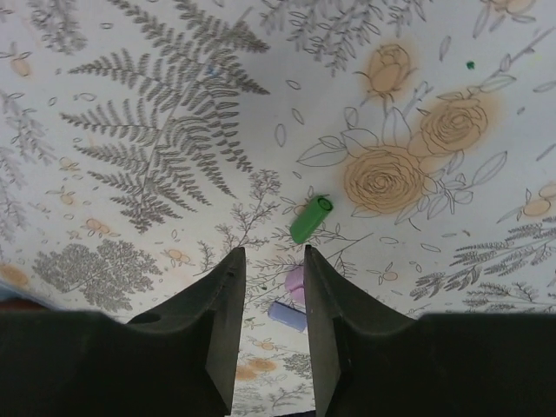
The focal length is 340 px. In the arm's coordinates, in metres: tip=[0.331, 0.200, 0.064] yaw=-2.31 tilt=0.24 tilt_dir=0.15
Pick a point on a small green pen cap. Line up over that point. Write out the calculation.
Small green pen cap: pixel (319, 206)
Where the gripper would land: (293, 186)
Gap right in the image ≈ 0.015 m
Gap up in the image ≈ -0.006 m
Image right, in the arm's axes = (cos(yaw), sin(yaw)) = (cos(-2.31), sin(-2.31)) = (-0.674, -0.739)
Image up, in the arm's axes = (-sin(yaw), cos(yaw)) = (0.739, -0.674)
Move = gap right × image right + gap up × image up = 0.015 × (-0.674, -0.739) + (-0.006) × (0.739, -0.674) = (-0.015, -0.007) m
New position = tip + move = (0.331, 0.200) + (-0.015, -0.007) = (0.316, 0.193) m
Distance to move = √((-0.015)² + (-0.007)²) = 0.017 m
Lined up already (within 0.02 m)? 0.017 < 0.02, so yes
